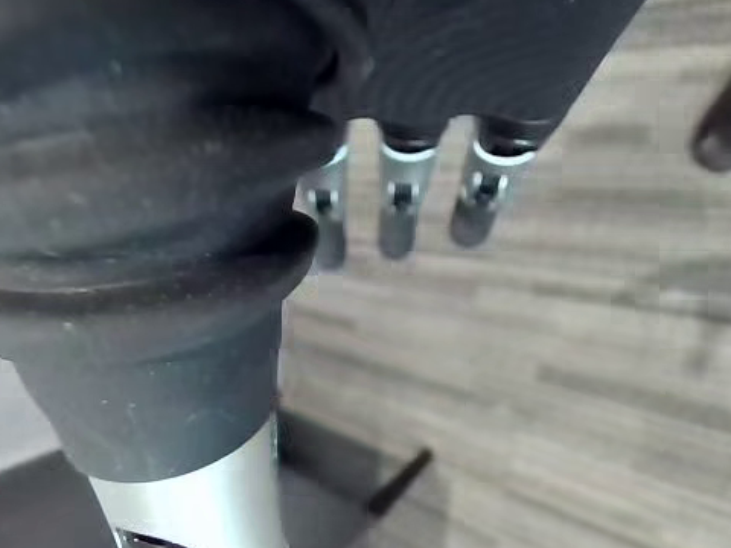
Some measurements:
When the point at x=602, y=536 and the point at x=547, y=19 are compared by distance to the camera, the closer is the point at x=547, y=19.
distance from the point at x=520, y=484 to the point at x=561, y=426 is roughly 13.0 centimeters
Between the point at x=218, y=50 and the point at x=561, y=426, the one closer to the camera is the point at x=218, y=50.
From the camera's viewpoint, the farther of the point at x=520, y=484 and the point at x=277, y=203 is the point at x=520, y=484.
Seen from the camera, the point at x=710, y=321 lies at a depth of 53.6 centimeters.
